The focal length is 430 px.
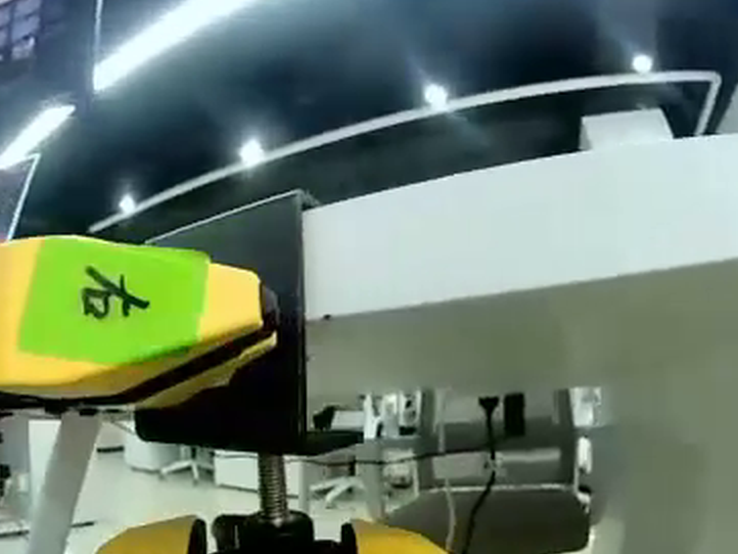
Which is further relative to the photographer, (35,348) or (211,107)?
(211,107)

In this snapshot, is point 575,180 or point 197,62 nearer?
point 575,180

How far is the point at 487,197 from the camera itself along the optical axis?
8.0 centimetres

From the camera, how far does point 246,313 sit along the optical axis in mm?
65

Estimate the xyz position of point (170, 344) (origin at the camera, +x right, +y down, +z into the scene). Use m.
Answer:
(-0.029, 0.010, 0.059)

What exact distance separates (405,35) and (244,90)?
4.022 feet

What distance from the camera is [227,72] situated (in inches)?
105.79

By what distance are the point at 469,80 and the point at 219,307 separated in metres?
3.312

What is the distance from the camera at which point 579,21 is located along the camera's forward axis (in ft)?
7.735

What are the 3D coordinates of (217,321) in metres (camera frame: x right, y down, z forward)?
(-0.023, 0.007, 0.062)

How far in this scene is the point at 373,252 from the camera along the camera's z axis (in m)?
0.084

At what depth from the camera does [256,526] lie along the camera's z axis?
86mm

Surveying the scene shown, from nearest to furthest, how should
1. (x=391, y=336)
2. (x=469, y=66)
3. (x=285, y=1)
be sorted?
(x=391, y=336)
(x=285, y=1)
(x=469, y=66)

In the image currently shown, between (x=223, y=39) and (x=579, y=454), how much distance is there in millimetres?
2889

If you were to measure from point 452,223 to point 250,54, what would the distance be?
3013mm

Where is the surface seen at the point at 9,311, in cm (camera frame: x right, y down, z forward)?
(-5.5, 0.4, 5.0)

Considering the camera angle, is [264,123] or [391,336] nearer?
[391,336]

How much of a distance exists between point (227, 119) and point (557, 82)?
2.583m

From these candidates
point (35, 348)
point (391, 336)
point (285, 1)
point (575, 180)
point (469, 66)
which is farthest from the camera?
point (469, 66)

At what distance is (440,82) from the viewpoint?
295.4 centimetres

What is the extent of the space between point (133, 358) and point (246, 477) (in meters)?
2.897

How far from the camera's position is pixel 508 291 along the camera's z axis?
7.4 centimetres

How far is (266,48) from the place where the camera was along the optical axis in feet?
8.364
